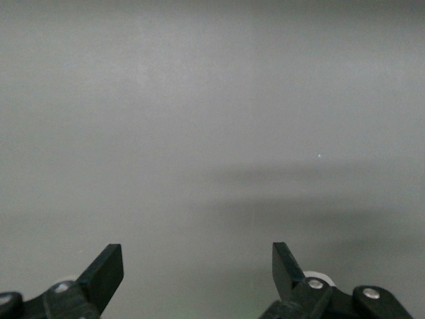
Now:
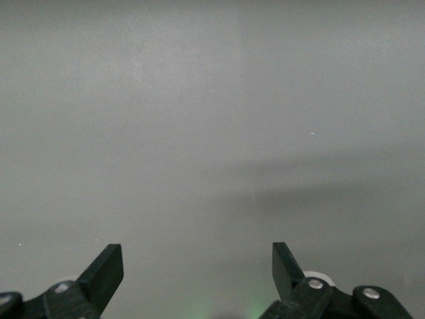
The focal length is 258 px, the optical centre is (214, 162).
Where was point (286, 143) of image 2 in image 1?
[292, 163]
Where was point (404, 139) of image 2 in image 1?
[411, 169]
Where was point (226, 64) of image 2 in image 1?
[237, 76]
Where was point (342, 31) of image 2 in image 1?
[358, 54]
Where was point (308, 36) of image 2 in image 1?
[323, 55]
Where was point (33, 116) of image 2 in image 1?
[23, 113]
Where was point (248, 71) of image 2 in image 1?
[258, 86]
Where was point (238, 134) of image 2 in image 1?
[242, 150]
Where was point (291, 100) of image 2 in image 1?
[300, 119]
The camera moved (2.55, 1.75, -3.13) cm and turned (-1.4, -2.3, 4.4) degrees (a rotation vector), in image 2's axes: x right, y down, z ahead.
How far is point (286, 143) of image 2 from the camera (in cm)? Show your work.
Same point in image 1: (292, 163)
Lens distortion: small
Without the rotation = (292, 163) rotated by (1.4, 2.3, -4.4) degrees = (303, 150)
Shift in x = 303 - 286 = 17 px
Pixels from centre = 303 - 214 = 89 px
Depth = (focal length * move right - pixels from centre * move ahead) / shift = (258 * 2.55 - 89 * (-3.13)) / 17 = (657.9 - (-278.57)) / 17 = 936.47 / 17 = 55.1 cm
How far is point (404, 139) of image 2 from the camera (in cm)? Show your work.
Same point in image 1: (411, 169)
Lens distortion: small
Without the rotation = (411, 169) rotated by (1.4, 2.3, -4.4) degrees = (428, 147)
Shift in x = 428 - 404 = 24 px
Pixels from centre = 428 - 214 = 214 px
Depth = (focal length * move right - pixels from centre * move ahead) / shift = (258 * 2.55 - 214 * (-3.13)) / 24 = (657.9 - (-669.82)) / 24 = 1327.72 / 24 = 55.3 cm
